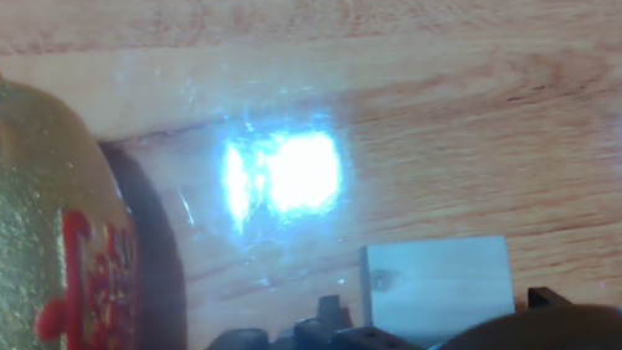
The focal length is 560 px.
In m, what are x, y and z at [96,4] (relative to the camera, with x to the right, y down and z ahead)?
(-0.099, -0.079, 0.265)

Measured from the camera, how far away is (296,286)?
0.805ft

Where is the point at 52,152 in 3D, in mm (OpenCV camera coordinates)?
(-77, -7, 173)

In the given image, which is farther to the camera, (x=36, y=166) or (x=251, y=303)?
(x=251, y=303)

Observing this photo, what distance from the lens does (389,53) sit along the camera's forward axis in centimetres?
25.9

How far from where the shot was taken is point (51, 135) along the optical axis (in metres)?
0.178

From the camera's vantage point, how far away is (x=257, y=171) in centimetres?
25.2

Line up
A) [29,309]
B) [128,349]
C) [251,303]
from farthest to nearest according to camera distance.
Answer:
1. [251,303]
2. [128,349]
3. [29,309]

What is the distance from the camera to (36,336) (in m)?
0.149

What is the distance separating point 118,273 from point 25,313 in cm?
3.7

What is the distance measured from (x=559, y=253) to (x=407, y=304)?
0.295ft

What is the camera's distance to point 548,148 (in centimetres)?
25.2

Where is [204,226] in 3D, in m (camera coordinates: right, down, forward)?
(-0.047, 0.023, 0.250)

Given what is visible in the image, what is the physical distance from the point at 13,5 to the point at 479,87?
0.717 ft

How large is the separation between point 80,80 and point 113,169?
4.4 cm

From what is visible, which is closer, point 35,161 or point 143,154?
point 35,161

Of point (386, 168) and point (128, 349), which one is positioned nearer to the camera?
point (128, 349)

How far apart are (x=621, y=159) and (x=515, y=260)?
0.068 meters

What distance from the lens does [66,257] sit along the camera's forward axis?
16.1 cm

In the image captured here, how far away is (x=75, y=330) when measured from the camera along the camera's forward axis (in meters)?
0.159

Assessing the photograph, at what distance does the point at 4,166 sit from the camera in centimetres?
15.5

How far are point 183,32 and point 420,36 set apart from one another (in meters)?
0.110

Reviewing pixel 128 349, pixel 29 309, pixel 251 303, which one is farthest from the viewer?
pixel 251 303
